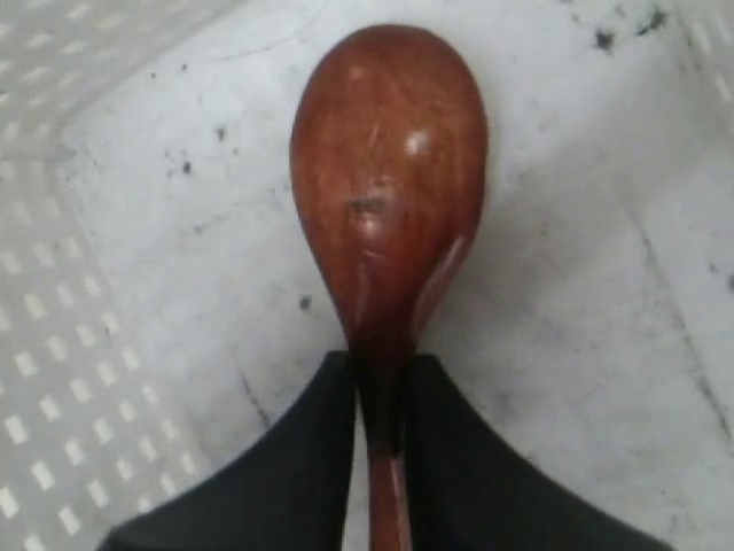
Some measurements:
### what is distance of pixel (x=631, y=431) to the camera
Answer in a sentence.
The distance from the camera to pixel (x=631, y=431) is 0.13 m.

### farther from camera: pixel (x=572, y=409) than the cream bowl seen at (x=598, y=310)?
I don't see a cream bowl.

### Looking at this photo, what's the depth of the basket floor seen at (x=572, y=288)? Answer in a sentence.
From where the picture was taken, the basket floor seen at (x=572, y=288) is about 0.12 m away.

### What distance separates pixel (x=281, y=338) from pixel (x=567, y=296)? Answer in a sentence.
Pixel (x=281, y=338) and pixel (x=567, y=296) sit about 0.07 m from each other.

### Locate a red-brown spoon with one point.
(x=388, y=172)

